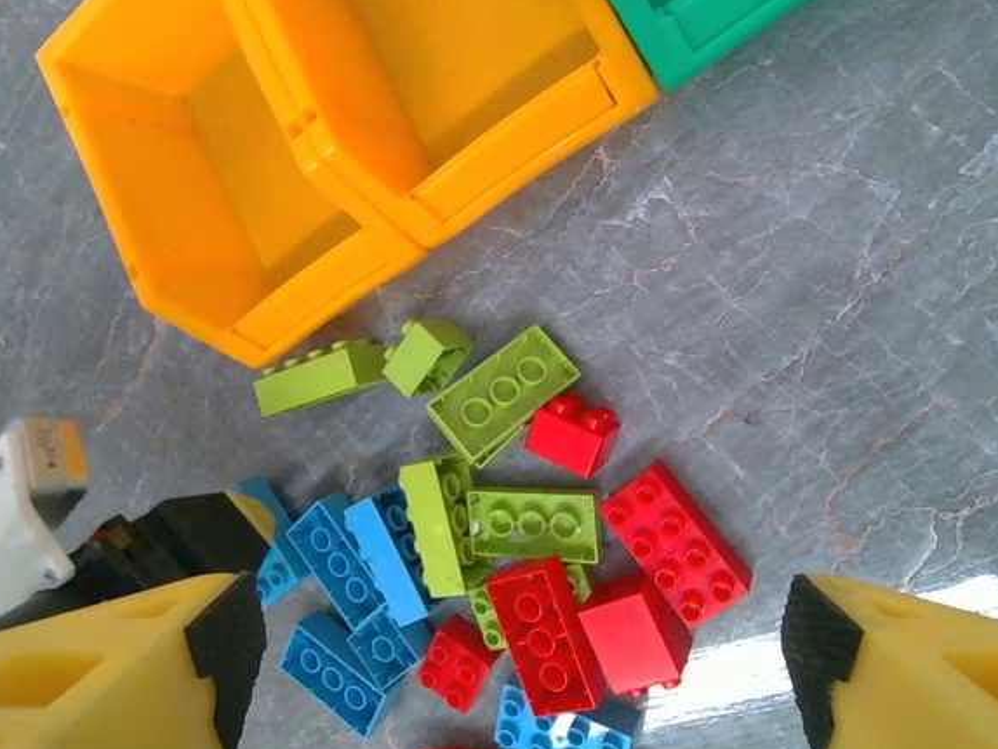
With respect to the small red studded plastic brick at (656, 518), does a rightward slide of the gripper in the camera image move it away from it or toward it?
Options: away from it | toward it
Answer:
toward it
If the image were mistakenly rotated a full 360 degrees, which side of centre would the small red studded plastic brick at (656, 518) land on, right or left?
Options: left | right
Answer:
right
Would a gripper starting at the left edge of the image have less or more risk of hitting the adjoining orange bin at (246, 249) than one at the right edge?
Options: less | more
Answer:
more
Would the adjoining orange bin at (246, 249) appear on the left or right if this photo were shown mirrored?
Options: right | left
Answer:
right
